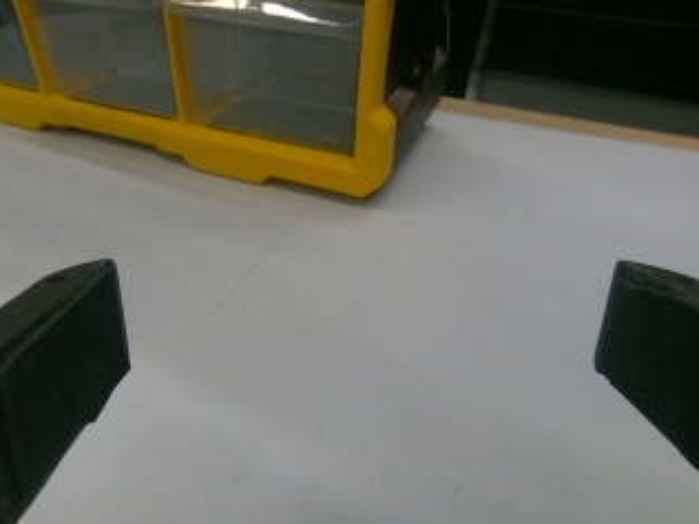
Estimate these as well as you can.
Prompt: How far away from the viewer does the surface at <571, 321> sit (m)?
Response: 0.216 m

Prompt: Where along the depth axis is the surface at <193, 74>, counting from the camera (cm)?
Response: 28.1 cm

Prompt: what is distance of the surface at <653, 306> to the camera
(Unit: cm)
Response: 8.2 cm

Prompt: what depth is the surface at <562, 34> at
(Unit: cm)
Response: 142.2 cm

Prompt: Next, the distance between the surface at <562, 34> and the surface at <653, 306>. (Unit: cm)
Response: 159.8 cm

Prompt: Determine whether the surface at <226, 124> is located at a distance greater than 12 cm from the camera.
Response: yes

